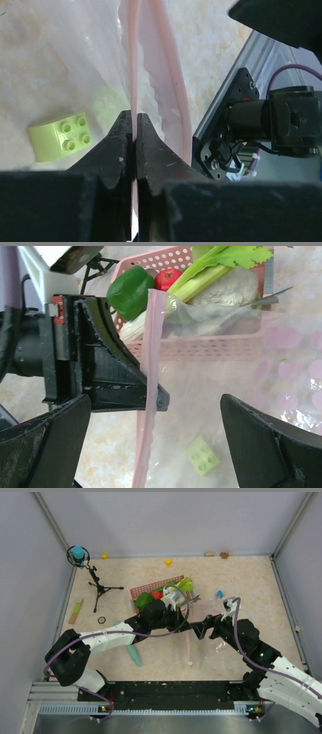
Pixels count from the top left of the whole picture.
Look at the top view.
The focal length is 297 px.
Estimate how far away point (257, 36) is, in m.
0.570
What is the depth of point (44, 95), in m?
0.269
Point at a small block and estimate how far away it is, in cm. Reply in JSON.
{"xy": [61, 136], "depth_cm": 25.5}
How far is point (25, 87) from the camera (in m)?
0.257
